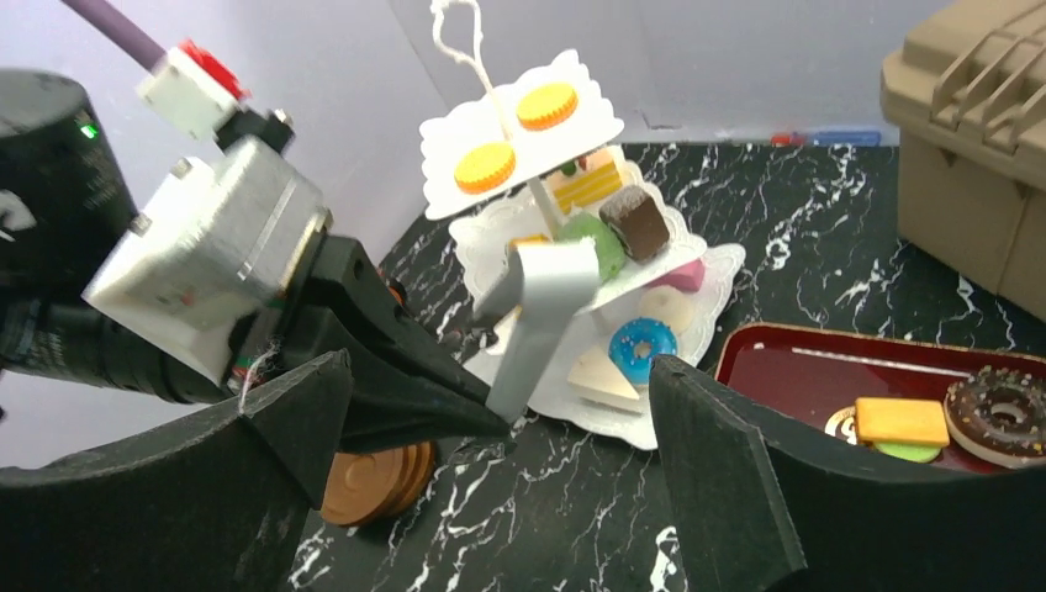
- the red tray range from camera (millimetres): 471
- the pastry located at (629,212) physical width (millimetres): 38
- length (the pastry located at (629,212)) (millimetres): 61
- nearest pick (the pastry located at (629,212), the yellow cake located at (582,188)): pastry
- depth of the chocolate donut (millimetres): 370
